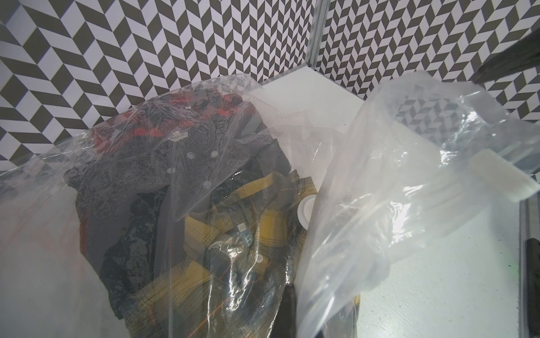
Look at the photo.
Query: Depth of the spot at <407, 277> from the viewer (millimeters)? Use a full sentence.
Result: The camera sees the spot at <407, 277> at a depth of 306 millimeters.
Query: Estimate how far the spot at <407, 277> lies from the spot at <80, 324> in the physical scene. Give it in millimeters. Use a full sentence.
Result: The actual distance between the spot at <80, 324> and the spot at <407, 277> is close to 445 millimeters.
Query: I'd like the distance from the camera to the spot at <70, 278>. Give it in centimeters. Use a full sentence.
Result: Seen from the camera, the spot at <70, 278> lies at a depth of 23.6 centimeters.
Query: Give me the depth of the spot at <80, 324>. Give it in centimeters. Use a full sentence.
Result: From where the picture was taken, the spot at <80, 324> is about 21.6 centimeters away.
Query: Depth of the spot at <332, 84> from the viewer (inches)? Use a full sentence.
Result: The spot at <332, 84> sits 24.2 inches from the camera.
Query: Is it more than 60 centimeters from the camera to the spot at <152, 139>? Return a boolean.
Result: False
